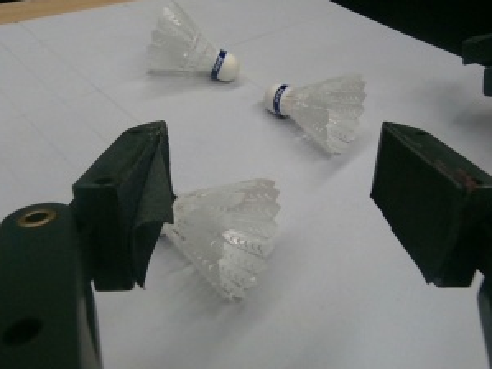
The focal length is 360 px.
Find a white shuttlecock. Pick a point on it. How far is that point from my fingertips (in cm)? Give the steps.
Where the fingertips would meet: pixel (271, 156), depth ~ 10.8 cm
White shuttlecock: pixel (321, 104), depth ~ 25.7 cm
Forward = object depth - fingertip depth = 25.7 - 10.8 = 14.9 cm
Right of the fingertips ~ 4.3 cm
Down from the fingertips ~ -4.4 cm
Total distance = sqrt(forward**2 + right**2 + down**2) = sqrt(14.9**2 + 4.3**2 + (-4.4)**2) = 16.1 cm
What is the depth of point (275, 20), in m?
0.469
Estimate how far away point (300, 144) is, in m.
0.288
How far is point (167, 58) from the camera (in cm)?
31.1
